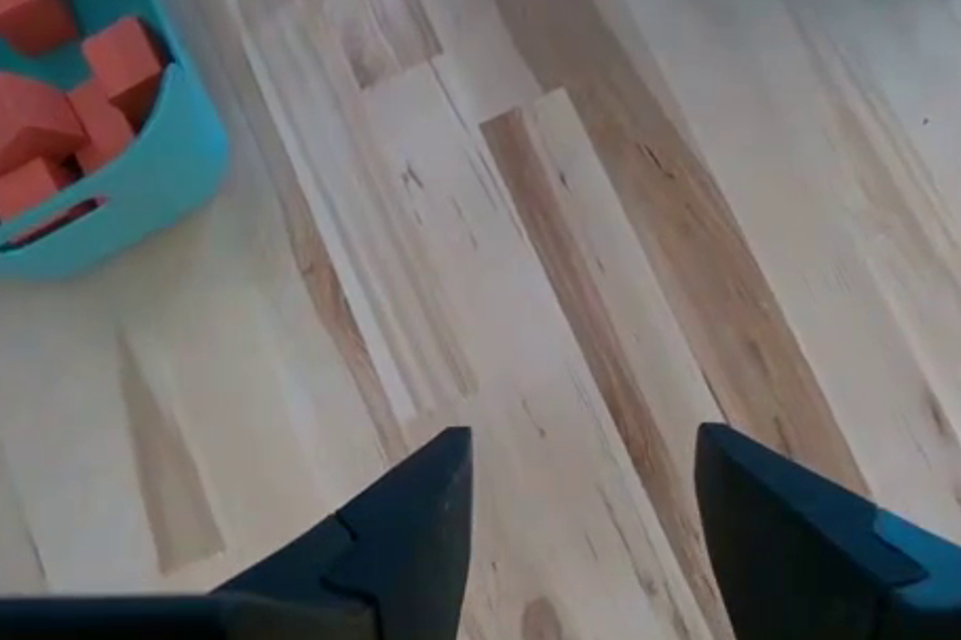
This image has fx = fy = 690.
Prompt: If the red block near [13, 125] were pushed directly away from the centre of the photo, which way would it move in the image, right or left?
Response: Left.

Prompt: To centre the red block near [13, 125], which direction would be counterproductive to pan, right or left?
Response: Right.

